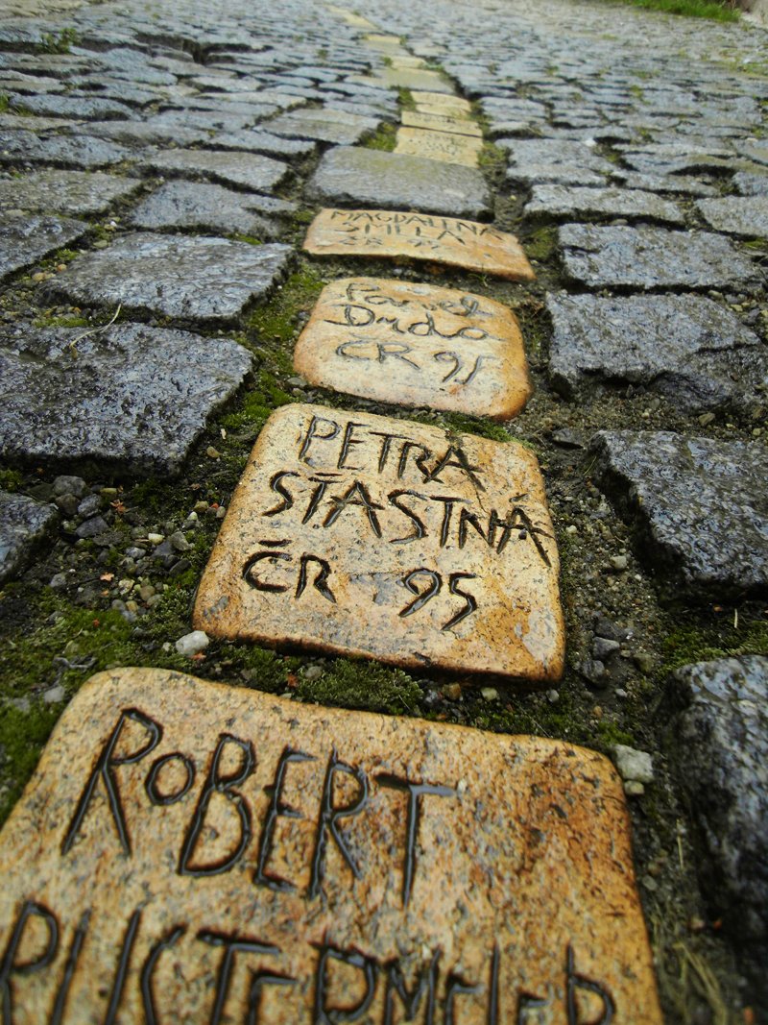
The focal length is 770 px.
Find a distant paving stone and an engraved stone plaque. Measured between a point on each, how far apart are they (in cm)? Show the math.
Distant paving stone: at (173, 277), depth ≈ 34.8 cm
Engraved stone plaque: at (387, 547), depth ≈ 23.6 cm
Gap across the image ≈ 15.1 cm
Depth gap = 34.8 - 23.6 = 11.2 cm
Straight-line distance = √(gap across the image² + depth gap²) = √(15.1² + 11.2²) = 18.8 cm
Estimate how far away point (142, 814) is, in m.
0.177
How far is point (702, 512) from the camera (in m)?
0.251
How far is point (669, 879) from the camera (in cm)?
18.1
